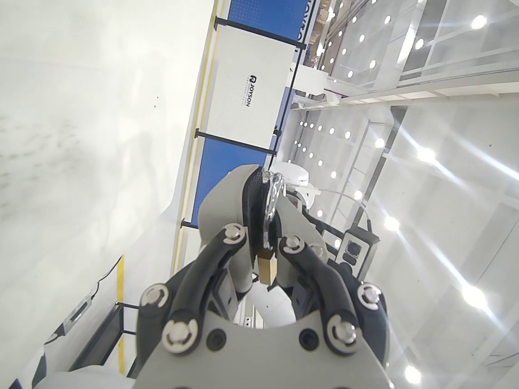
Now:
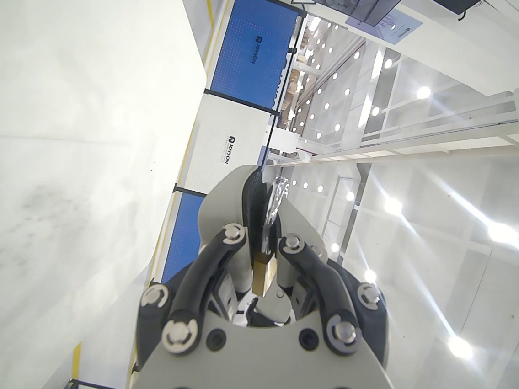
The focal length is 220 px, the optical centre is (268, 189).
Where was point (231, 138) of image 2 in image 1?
[252, 77]
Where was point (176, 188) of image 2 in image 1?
[198, 133]
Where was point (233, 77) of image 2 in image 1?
[254, 3]
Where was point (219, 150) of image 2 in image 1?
[240, 92]
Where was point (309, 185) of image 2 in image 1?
[336, 131]
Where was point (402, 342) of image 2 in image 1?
[415, 286]
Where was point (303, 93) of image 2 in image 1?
[335, 22]
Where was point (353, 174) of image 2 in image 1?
[385, 118]
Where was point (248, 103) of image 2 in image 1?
[271, 35]
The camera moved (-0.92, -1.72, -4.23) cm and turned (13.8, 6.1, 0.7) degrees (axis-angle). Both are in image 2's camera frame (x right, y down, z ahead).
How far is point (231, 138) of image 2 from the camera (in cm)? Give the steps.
Match in image 1: (252, 77)
Lens distortion: small
With the camera's turn undone = (252, 77) rotated by (-13.8, -6.1, -0.7) degrees = (230, 137)
Shift in x = 230 − 231 = -1 px, too small to triangulate
Depth by eye ≈ 324.5 cm
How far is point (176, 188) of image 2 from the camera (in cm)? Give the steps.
Match in image 1: (198, 133)
Lens distortion: small
With the camera's turn undone = (198, 133) rotated by (-13.8, -6.1, -0.7) degrees = (173, 187)
Shift in x = 173 − 176 = -3 px, too small to triangulate
Depth by eye ≈ 327.4 cm
